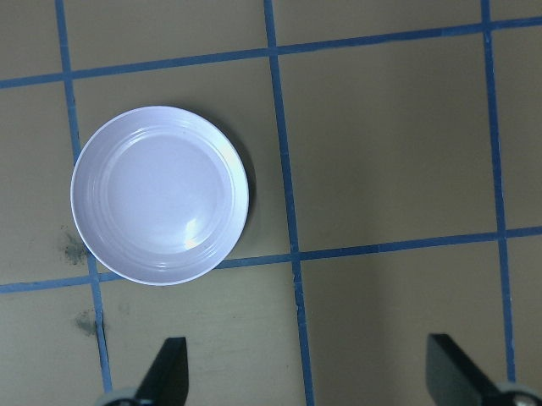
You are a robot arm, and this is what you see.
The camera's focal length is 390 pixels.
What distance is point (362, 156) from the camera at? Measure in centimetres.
44.8
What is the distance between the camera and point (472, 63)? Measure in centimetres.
44.1
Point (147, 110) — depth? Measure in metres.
0.429
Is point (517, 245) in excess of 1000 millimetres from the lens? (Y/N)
N.
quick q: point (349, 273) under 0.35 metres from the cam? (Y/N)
N.
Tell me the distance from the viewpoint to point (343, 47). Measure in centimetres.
44.3
